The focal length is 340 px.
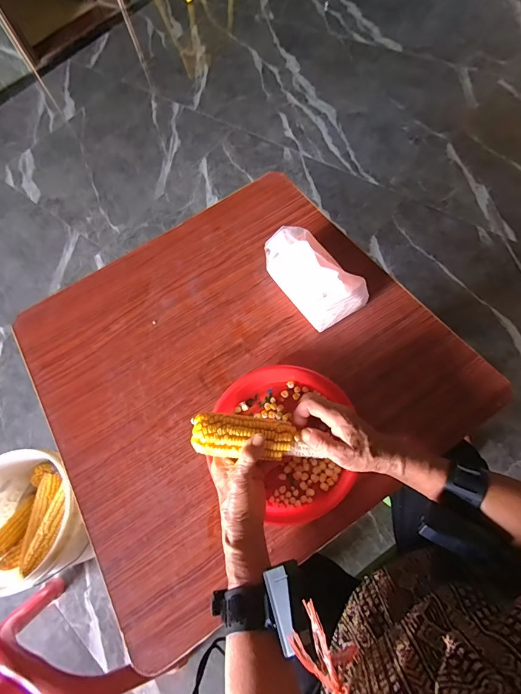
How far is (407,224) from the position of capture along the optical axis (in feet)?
4.204

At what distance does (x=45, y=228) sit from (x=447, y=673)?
167.4 centimetres

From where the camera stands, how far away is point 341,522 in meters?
0.435

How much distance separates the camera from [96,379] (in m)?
0.556

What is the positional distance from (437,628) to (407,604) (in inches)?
2.90

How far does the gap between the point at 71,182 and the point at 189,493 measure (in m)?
1.584

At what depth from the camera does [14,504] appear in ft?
2.634

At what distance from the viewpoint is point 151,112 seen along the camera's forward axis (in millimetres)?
1683

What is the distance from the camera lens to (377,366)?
516mm

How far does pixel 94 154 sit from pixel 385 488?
6.028ft

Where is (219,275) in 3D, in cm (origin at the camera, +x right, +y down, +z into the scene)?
(-7.5, -13.0, 62.2)

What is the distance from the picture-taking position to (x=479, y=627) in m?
0.274

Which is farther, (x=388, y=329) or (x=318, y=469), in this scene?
(x=388, y=329)

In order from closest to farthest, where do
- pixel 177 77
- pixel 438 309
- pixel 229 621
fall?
pixel 229 621
pixel 438 309
pixel 177 77

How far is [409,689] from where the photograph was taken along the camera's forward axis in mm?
242

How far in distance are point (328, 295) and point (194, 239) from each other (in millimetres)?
298

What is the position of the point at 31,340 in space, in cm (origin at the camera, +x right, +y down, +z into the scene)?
(-39.6, -1.1, 59.7)

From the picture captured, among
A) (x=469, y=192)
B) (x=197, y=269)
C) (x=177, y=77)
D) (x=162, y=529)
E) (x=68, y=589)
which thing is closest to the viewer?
(x=162, y=529)

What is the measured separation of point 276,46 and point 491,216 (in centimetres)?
157.9

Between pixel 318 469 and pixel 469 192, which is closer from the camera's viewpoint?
pixel 318 469

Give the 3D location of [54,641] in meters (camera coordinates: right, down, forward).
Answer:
(-0.460, 0.655, 0.768)

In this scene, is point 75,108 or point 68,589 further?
point 75,108

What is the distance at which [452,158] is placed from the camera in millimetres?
1520
